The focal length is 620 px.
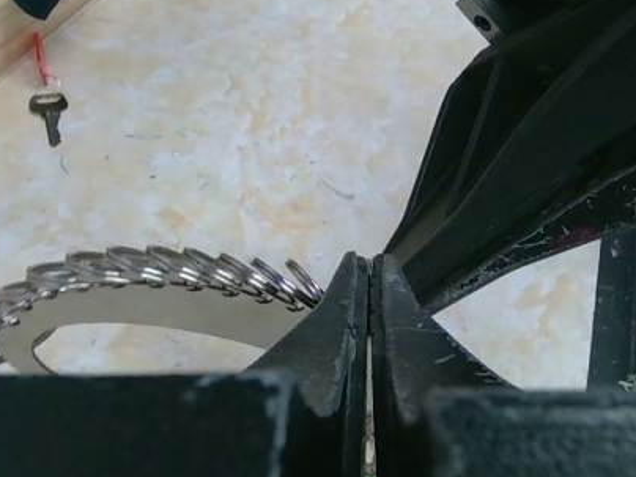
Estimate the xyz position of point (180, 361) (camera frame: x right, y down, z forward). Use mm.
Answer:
(-74, 66, 344)

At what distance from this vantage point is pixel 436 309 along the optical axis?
0.527 ft

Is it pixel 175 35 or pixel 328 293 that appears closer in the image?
pixel 328 293

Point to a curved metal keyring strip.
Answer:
(93, 293)

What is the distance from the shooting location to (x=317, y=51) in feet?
1.71

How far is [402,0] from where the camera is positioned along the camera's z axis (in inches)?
23.12

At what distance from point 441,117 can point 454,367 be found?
0.11 metres

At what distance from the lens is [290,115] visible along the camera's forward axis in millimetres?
468

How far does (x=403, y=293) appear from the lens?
0.383 feet

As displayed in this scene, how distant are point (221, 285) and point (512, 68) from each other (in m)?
0.10

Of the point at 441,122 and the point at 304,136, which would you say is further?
the point at 304,136

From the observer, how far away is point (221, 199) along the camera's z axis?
0.41 meters

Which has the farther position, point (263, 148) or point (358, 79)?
point (358, 79)

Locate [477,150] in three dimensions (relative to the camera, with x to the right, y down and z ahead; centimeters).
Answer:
(4.2, -2.3, 15.8)

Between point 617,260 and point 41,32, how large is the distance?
468 millimetres

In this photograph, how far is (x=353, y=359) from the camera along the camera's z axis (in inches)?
3.49

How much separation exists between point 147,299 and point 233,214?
0.25 m

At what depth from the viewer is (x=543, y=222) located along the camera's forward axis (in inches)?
5.55
